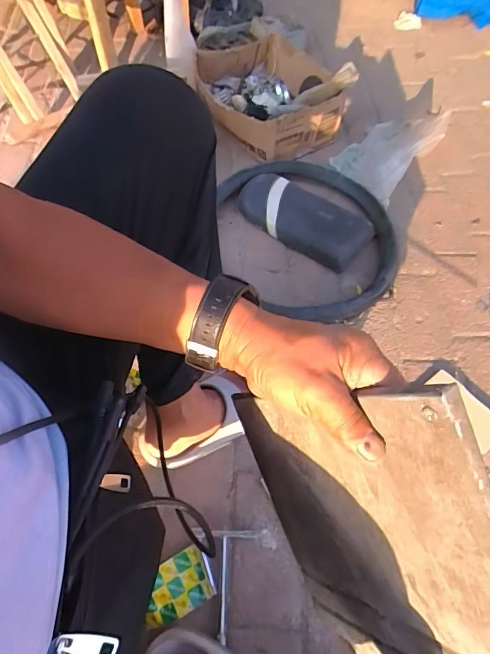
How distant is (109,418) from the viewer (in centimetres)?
28.4

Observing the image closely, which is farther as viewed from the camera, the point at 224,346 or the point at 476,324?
the point at 476,324

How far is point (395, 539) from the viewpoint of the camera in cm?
29.7

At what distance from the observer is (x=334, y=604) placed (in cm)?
40.3

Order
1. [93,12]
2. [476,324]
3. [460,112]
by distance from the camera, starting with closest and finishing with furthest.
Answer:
1. [476,324]
2. [93,12]
3. [460,112]

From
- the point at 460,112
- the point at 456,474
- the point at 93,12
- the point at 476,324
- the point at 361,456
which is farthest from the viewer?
the point at 460,112

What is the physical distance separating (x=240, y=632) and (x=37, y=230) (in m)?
0.557

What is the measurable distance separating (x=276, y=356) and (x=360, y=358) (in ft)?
0.190

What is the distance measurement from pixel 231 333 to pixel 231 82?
1.066 metres

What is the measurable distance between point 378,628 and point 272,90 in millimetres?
1060

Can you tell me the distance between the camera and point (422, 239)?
897 mm

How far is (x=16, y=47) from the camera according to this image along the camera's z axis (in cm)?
131.2

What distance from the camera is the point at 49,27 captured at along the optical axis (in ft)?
3.425

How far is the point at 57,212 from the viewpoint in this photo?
0.984 ft

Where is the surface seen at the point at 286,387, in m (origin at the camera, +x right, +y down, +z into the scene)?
(0.027, 0.040, 0.268)

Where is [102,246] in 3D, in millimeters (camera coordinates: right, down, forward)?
(-101, -57, 288)

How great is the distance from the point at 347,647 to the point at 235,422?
0.321 metres

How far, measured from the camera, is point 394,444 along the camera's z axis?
26.6 cm

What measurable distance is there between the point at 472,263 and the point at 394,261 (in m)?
0.178

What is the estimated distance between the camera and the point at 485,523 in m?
0.233

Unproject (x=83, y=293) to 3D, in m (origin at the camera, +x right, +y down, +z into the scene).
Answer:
(-0.112, -0.023, 0.282)

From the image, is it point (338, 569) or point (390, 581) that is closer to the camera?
point (390, 581)

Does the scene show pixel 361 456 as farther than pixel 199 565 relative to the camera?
No
